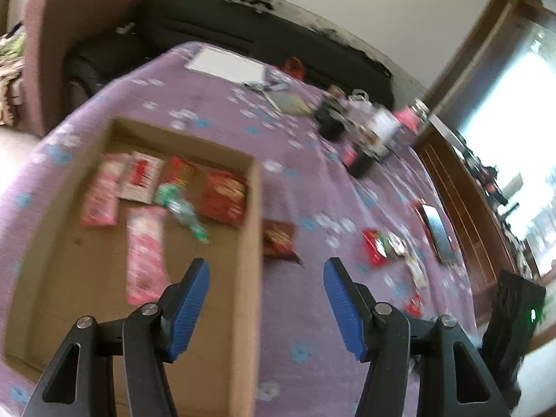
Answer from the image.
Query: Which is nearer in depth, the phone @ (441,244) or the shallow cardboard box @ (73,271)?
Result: shallow cardboard box
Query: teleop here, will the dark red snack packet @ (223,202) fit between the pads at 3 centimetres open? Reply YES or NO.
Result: NO
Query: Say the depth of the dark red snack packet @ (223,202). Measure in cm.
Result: 26.1
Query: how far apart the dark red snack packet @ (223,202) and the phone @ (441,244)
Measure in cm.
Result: 51.1
